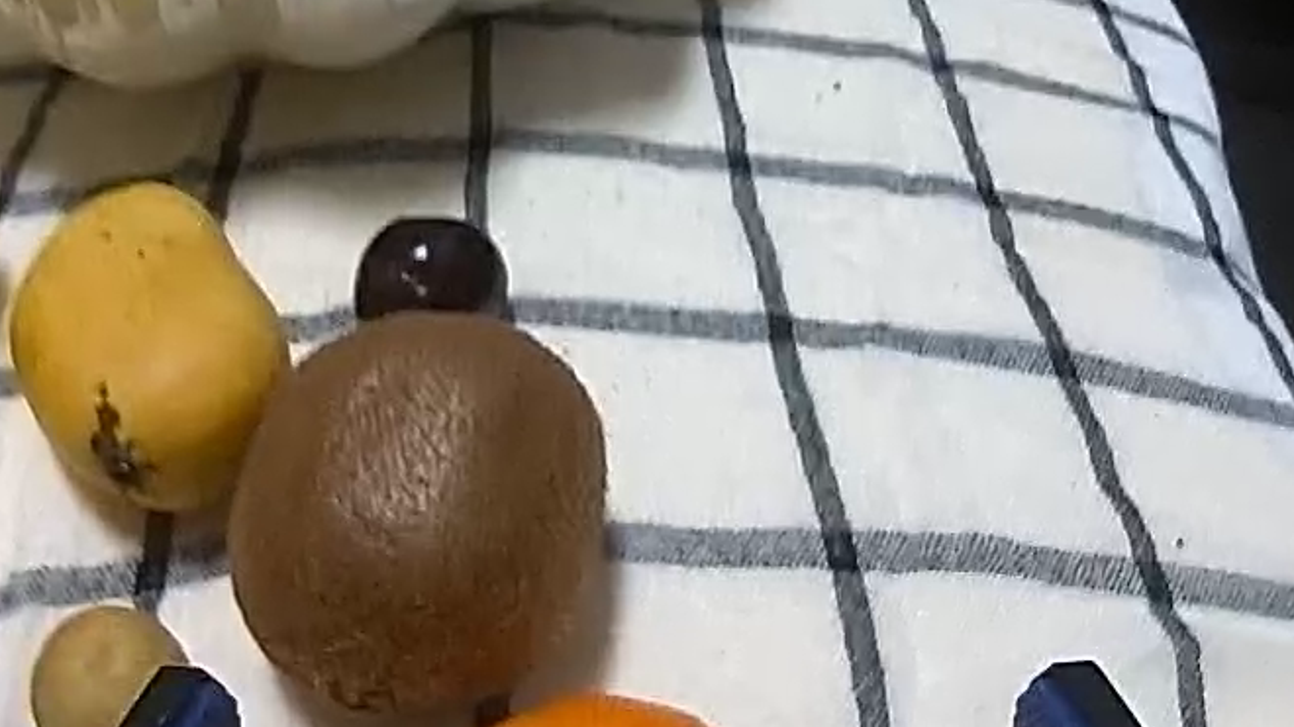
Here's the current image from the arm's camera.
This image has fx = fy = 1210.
> If a tape measure were stretched from the mango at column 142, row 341 to the kiwi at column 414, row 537, which way would it unroll in the image, right or left?
right
> Taking x to grow rightward, would the offset dx = x_object - x_centre for the kiwi be negative or positive?
negative
> Sweeping sideways from the photo's centre, which direction gets you to the mango before you hit the edge, right or left?
left
